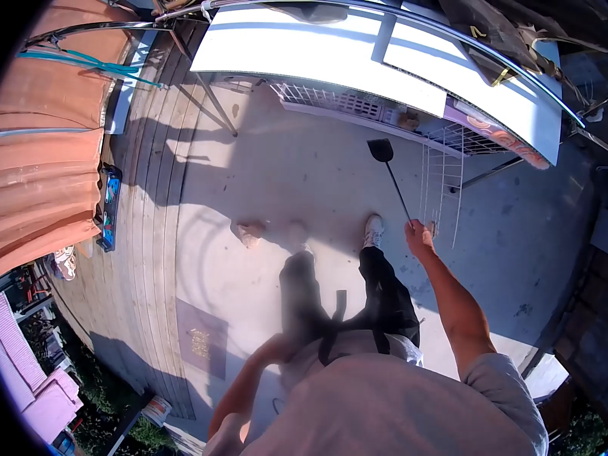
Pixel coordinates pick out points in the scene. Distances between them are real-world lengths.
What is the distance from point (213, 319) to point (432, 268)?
1.67 meters

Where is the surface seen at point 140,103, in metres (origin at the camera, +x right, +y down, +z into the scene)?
(-1.154, -0.828, 1.139)

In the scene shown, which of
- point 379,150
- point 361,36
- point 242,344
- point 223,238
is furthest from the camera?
point 242,344

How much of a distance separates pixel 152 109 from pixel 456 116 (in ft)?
5.36

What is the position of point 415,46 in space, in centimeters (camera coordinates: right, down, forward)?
(24.8, -43.6, 38.2)

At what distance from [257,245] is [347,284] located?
1.901ft

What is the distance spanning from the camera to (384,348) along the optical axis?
429mm

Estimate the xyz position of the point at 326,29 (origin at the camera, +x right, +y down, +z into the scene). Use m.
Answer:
(0.036, -0.481, 0.414)

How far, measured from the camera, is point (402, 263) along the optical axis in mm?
1257

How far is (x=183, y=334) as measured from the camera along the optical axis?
1747mm

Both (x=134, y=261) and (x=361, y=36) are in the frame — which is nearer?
(x=361, y=36)

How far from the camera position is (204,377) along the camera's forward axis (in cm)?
185.2

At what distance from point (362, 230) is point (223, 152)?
931mm

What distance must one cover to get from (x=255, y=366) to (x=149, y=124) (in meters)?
1.51

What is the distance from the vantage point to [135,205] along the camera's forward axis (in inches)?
50.93

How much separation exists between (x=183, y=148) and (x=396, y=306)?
1442mm

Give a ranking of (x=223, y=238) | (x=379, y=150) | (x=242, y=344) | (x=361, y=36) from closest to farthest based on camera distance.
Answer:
(x=361, y=36), (x=379, y=150), (x=223, y=238), (x=242, y=344)

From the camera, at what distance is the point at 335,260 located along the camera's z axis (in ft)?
4.40

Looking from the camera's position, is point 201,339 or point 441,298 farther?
point 201,339

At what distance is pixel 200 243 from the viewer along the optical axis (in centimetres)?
145.5

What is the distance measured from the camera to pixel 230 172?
132.0cm

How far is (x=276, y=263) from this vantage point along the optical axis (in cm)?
142.3

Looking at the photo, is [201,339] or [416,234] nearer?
[416,234]
